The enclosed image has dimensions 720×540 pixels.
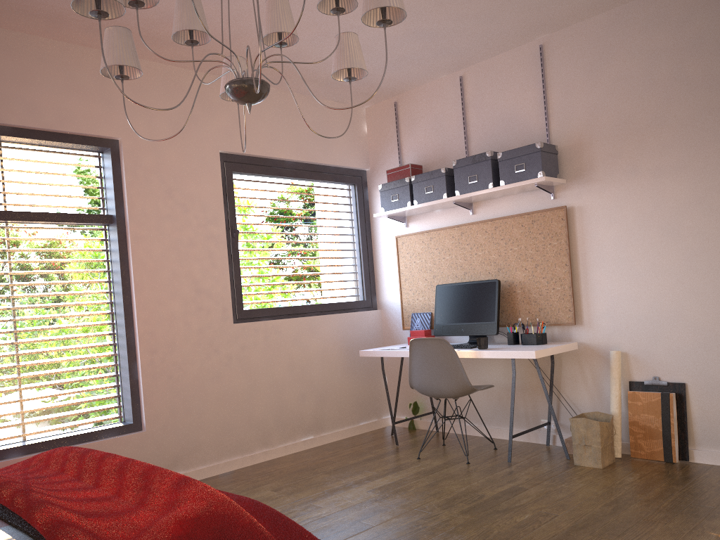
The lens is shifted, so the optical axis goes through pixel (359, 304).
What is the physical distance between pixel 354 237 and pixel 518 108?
181 centimetres

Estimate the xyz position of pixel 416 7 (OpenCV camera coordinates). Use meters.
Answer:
(0.35, -1.81, 3.80)

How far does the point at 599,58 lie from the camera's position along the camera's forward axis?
4119mm

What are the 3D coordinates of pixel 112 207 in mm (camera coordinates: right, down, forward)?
(-1637, -644, 4124)

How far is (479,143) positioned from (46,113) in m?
3.02

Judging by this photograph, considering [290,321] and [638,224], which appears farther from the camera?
[290,321]

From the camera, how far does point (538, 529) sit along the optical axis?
9.76ft

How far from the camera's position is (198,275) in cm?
444

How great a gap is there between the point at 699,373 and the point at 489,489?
148cm

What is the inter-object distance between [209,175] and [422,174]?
1632 millimetres

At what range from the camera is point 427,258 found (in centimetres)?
522

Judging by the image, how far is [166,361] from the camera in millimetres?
4237

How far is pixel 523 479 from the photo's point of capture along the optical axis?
12.4ft

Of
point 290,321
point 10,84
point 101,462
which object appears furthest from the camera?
point 290,321

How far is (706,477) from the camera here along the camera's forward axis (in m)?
3.53

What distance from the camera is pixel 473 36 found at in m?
4.30

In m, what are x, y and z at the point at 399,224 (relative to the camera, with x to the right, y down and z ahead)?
(0.34, -0.70, 5.49)

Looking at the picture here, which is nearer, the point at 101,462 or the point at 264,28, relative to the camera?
the point at 101,462

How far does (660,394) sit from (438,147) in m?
2.54

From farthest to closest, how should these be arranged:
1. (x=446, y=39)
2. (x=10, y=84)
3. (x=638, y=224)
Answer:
(x=446, y=39) → (x=638, y=224) → (x=10, y=84)

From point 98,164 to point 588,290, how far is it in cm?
342

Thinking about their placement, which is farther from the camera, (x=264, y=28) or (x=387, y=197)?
(x=387, y=197)

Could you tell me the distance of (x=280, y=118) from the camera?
5.02 meters
